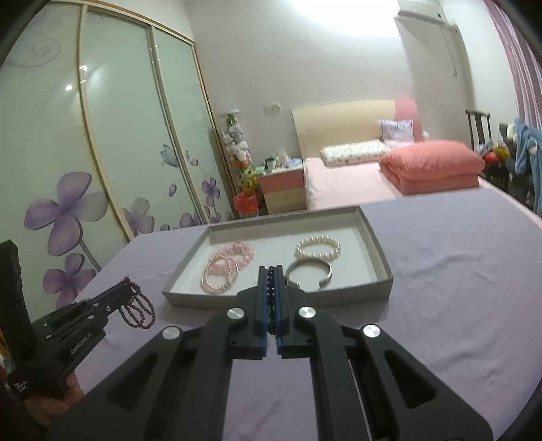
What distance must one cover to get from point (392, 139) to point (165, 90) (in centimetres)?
217.5

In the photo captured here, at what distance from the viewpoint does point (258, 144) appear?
223.3cm

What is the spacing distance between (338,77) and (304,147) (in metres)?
0.906

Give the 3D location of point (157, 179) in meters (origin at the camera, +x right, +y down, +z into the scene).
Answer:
(-0.766, -0.284, 1.255)

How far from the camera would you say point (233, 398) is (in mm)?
152

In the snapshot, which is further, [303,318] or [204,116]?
[204,116]

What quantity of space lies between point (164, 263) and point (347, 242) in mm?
389

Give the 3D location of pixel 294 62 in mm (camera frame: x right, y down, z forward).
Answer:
(261, -1697, 1741)

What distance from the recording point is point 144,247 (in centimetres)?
53.1

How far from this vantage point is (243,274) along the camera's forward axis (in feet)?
1.105

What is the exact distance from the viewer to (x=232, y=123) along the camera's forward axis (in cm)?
199.4

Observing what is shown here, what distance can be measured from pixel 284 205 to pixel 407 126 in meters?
1.638

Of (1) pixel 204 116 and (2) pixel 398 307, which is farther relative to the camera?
(1) pixel 204 116

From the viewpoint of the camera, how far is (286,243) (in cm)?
38.8

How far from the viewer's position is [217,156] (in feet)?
7.158

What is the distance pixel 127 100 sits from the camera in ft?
3.031

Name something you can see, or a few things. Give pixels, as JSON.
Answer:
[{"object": "dark blue bead bracelet", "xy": [271, 288]}]

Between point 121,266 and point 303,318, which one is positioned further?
point 121,266
